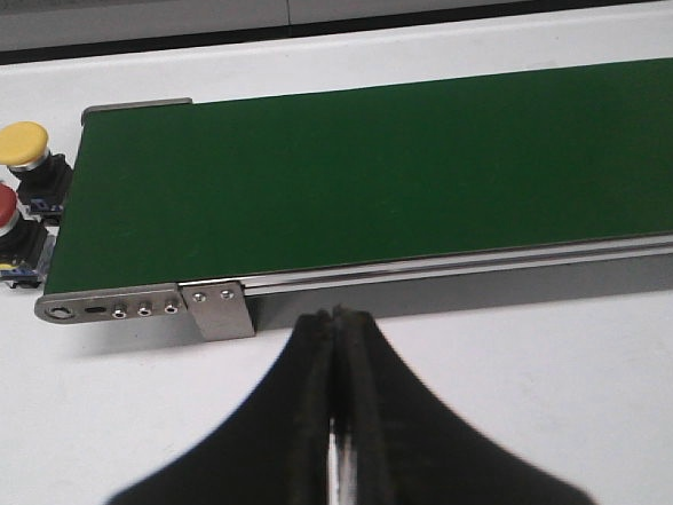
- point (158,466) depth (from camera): 32.6 centimetres
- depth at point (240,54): 53.5 centimetres
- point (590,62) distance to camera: 51.4 centimetres
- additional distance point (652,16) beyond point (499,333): 17.9 centimetres
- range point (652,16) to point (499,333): 39.5 centimetres
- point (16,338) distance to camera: 37.6 centimetres
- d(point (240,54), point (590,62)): 32.7 centimetres
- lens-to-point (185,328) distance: 37.7 centimetres
